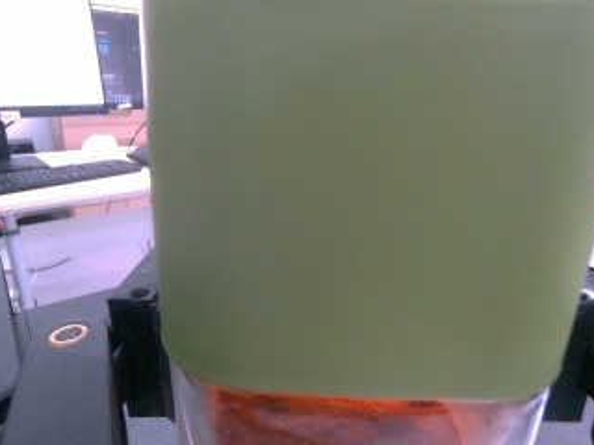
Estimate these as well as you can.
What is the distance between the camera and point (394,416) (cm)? 6.3 centimetres
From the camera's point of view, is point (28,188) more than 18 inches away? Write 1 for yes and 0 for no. 1
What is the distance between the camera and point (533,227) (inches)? 2.1 inches
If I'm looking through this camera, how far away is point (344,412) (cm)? 6.3 centimetres
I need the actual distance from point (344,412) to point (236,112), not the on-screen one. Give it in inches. 1.9 inches
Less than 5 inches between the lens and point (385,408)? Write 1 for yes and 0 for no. 1
